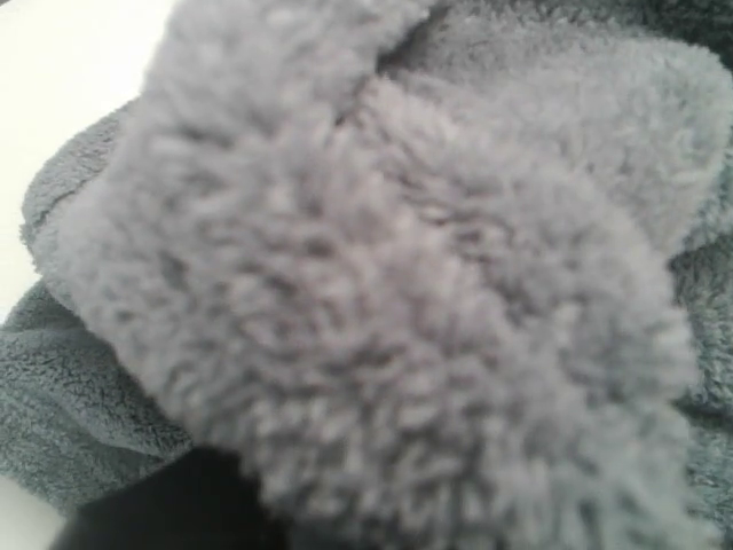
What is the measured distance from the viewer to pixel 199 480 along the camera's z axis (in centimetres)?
6.4

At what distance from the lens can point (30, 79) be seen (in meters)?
0.248

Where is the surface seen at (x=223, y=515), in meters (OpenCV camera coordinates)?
(-0.014, 0.026, 0.055)

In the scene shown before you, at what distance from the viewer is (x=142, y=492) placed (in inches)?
2.39

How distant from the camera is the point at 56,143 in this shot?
0.777ft

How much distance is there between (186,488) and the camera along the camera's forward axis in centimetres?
6.1

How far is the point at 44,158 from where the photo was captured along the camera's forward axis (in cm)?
23.6

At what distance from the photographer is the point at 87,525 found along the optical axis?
0.053 meters

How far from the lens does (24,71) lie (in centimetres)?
25.0

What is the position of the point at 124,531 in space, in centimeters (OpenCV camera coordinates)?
(-2.2, 2.5, 5.1)

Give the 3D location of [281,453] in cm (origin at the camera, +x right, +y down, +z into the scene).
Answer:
(-0.9, 2.1, 5.8)

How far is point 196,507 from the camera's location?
5.7cm
